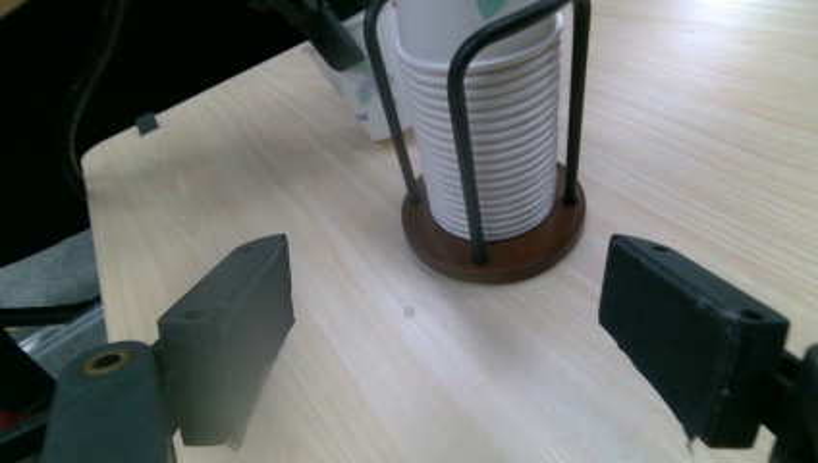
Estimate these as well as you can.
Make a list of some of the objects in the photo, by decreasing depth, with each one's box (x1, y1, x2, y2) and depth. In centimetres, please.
1. white paper cup: [303, 2, 411, 141]; 28.2 cm
2. cup holder rack: [365, 0, 590, 284]; 21.6 cm

